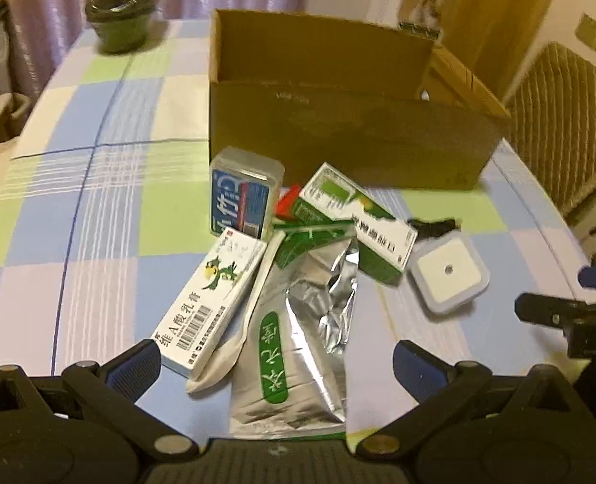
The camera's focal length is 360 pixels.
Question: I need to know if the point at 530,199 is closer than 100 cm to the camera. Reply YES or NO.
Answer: YES

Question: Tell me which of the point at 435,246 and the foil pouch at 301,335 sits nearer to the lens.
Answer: The foil pouch at 301,335 is in front.

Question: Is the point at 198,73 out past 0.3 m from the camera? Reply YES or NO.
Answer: YES

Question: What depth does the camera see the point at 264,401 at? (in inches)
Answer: Roughly 8.7 in from the viewpoint.

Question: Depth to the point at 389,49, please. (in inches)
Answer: Its depth is about 17.1 in.

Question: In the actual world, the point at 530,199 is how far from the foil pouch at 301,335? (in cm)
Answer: 43.2 cm or so.

